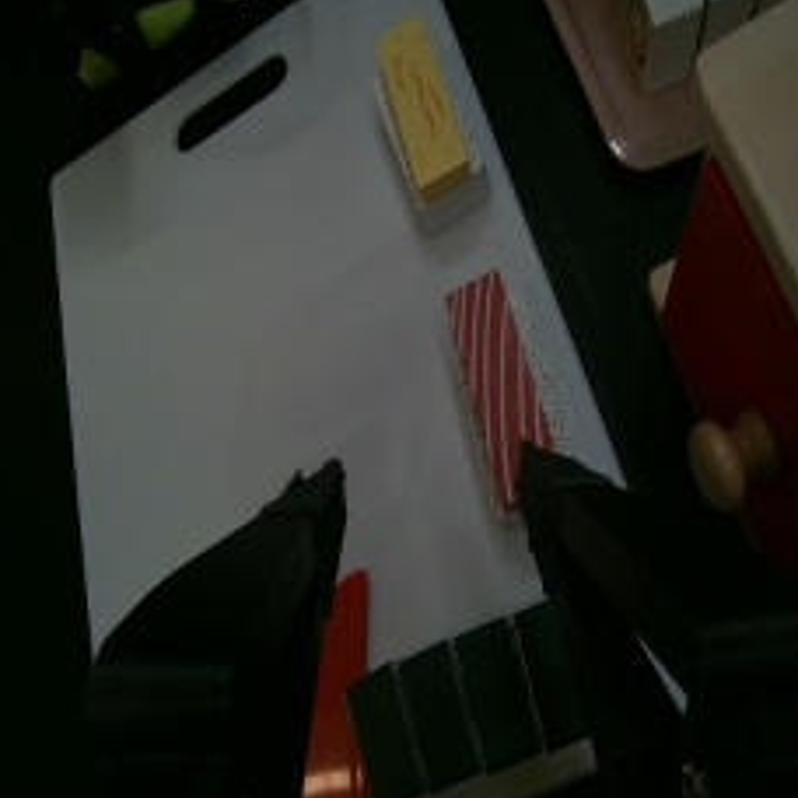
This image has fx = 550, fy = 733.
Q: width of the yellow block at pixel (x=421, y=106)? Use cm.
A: I'd put it at 2.4 cm.
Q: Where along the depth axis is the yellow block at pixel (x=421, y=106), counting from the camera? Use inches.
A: About 10.2 in from the camera.
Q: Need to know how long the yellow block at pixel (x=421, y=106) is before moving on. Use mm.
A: I'd put the yellow block at pixel (x=421, y=106) at 75 mm.
